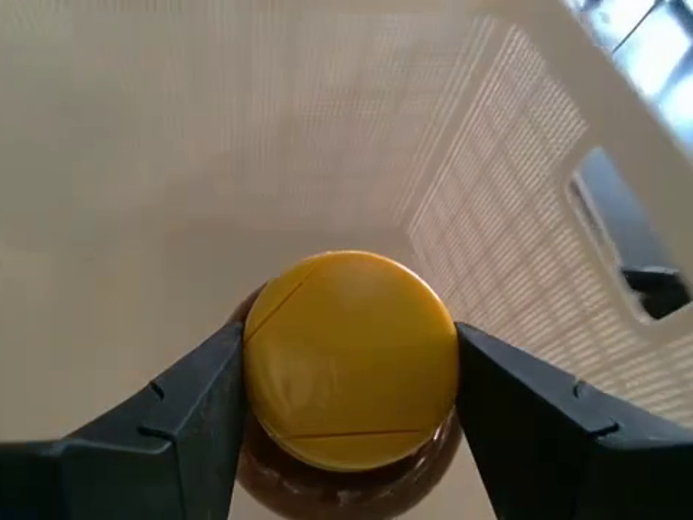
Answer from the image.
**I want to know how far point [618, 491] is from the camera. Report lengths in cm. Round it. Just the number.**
6

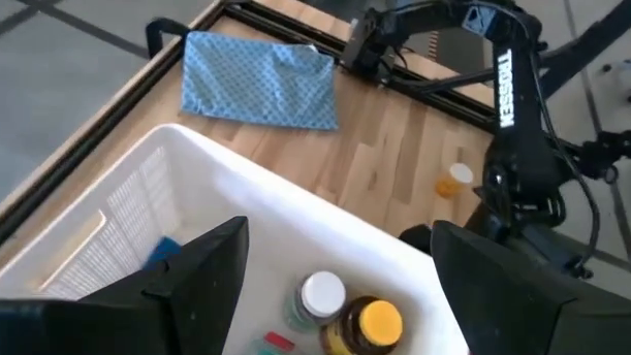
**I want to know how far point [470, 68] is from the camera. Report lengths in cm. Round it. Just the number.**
261

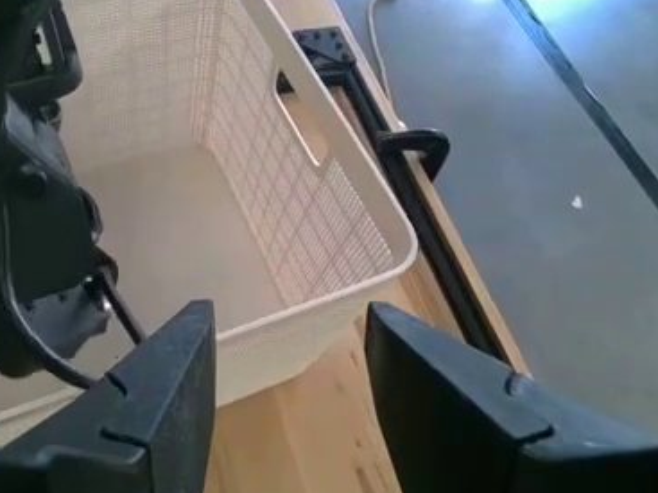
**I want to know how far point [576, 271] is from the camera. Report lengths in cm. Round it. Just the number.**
176

